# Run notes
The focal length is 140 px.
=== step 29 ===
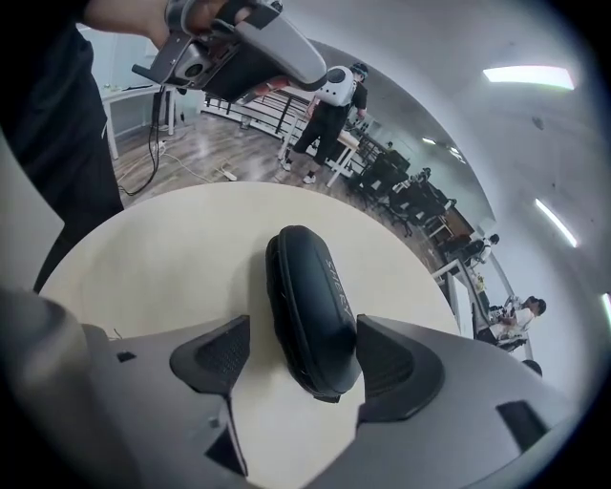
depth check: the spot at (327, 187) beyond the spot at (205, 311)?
Yep
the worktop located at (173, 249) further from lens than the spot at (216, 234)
Nope
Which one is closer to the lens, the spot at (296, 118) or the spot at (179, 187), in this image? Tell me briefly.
The spot at (179, 187) sits closer.
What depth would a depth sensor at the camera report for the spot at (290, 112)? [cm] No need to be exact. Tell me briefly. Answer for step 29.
Roughly 224 centimetres.
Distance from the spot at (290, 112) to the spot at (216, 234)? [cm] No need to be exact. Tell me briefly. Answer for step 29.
~334 centimetres
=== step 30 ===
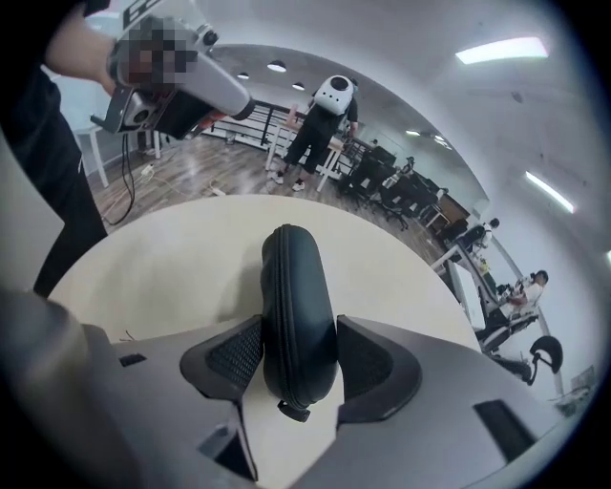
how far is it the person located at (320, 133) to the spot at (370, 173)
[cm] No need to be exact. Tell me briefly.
Best guess: 91 centimetres.
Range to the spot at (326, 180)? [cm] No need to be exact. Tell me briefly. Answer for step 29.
I'd say 238 centimetres.
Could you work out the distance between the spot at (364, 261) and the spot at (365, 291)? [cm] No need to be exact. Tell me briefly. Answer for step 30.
That's roughly 7 centimetres.
